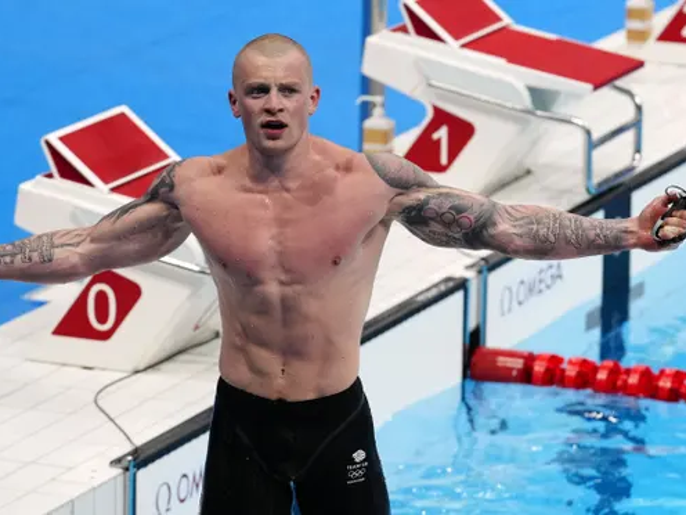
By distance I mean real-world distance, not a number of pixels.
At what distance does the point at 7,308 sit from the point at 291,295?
20.0 ft

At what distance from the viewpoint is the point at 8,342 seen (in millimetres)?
12326

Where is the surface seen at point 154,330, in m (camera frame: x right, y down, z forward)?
(-0.60, 0.23, 11.61)

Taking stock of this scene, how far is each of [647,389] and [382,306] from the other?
102 cm

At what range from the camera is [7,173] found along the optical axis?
1669cm

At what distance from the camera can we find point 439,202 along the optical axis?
782 centimetres

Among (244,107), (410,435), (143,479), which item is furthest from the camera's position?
(410,435)

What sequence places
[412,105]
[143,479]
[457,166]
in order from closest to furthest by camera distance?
[143,479] < [457,166] < [412,105]

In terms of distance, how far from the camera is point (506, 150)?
15179 mm

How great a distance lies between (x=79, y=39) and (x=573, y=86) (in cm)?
706

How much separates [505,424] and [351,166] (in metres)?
5.41

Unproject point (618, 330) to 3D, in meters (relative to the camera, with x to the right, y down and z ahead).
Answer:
(1.13, 0.30, 14.92)

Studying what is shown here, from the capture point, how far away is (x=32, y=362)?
12.0 m

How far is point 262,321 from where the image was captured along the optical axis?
25.1 ft

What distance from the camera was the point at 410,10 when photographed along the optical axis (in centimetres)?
1535

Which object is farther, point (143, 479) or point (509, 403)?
point (509, 403)

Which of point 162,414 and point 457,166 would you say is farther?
point 457,166

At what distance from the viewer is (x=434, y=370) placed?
526 inches

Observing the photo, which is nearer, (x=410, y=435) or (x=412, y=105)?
(x=410, y=435)

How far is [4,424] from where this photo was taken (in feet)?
35.6

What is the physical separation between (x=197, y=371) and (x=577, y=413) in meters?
1.88

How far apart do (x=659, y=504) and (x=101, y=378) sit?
72.3 inches

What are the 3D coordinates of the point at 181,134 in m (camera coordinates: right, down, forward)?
(-0.80, -0.61, 18.10)
